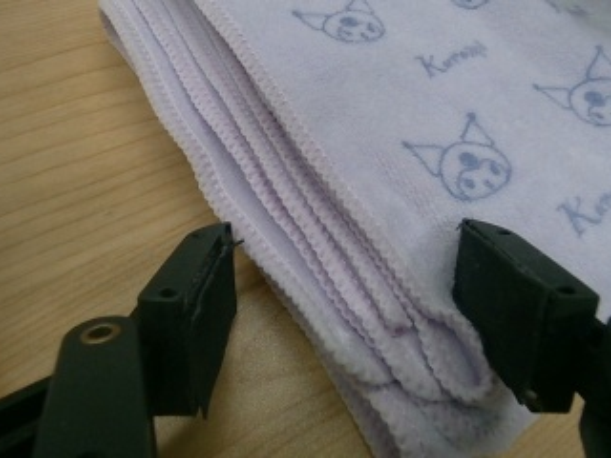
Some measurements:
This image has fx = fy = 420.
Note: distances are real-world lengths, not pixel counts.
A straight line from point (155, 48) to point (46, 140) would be 4.5 cm long.
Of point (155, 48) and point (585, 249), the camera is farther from point (155, 48).
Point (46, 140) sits 13.0 cm from the camera.
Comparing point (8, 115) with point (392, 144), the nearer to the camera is point (392, 144).
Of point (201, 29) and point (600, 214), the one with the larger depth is point (201, 29).
